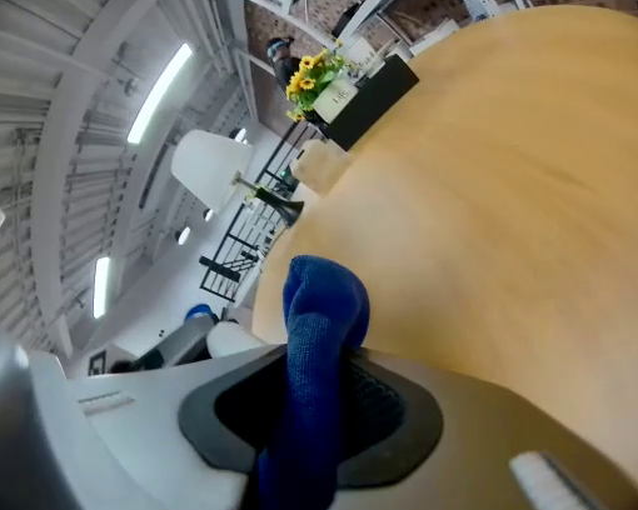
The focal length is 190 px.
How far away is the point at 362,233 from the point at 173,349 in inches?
9.51

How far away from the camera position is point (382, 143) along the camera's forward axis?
31.1 centimetres

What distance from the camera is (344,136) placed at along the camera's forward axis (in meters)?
0.418

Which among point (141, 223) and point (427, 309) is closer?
point (427, 309)

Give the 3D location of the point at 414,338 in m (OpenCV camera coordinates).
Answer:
(0.073, 0.064, 0.129)

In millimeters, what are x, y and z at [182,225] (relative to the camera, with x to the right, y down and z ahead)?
(-3324, -708, 3966)

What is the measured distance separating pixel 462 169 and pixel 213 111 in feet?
15.261

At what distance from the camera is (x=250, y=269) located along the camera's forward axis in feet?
11.920

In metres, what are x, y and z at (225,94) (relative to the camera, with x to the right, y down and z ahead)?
(-1.898, -3.292, 2.913)

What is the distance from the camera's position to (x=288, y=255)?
1.461 ft

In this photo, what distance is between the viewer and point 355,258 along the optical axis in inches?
9.19

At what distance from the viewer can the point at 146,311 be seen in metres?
3.147

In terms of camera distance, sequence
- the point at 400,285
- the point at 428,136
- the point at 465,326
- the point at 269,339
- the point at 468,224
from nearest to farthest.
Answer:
the point at 465,326
the point at 468,224
the point at 400,285
the point at 428,136
the point at 269,339

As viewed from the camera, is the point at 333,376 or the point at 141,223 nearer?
the point at 333,376

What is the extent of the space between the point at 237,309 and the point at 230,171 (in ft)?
12.240

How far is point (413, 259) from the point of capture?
0.163 meters

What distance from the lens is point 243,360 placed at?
0.077 m

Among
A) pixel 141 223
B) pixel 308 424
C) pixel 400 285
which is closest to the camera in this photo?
pixel 308 424

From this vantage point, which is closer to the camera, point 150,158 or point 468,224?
point 468,224

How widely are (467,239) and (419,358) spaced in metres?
0.097

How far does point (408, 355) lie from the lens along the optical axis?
12.6 cm

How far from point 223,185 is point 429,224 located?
0.420m

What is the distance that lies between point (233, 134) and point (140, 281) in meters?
3.996
